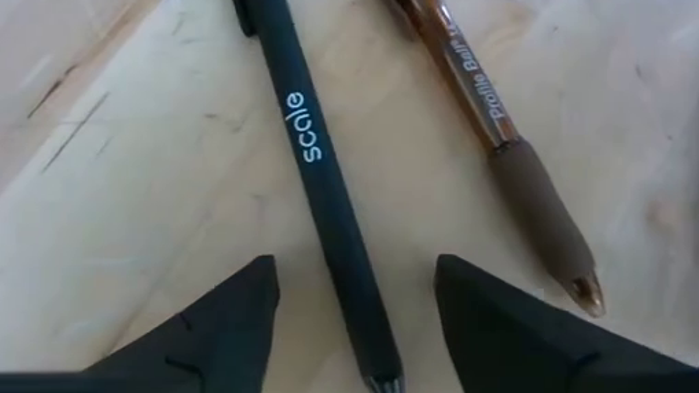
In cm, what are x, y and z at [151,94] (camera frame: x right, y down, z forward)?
(-4.5, -2.3, 9.9)

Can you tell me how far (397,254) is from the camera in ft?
0.32

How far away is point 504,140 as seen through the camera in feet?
0.33

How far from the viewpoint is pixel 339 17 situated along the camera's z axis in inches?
4.21

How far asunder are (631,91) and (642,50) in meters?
0.01

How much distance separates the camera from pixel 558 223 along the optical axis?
0.317 ft

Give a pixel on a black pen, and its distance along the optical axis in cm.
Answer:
(317, 165), 9.7 cm

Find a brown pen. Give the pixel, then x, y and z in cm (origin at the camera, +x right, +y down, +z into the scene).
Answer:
(499,113), at (3.2, -1.8, 10.0)

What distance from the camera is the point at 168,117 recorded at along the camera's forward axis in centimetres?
9.8

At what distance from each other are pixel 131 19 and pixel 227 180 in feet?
0.15

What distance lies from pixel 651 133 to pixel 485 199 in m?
0.04

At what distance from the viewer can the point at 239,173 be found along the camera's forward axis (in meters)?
0.10

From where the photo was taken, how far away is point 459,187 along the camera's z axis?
102 millimetres

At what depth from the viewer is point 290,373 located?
0.09 m

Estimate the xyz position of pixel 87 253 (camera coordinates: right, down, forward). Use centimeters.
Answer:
(-5.6, 1.2, 9.2)
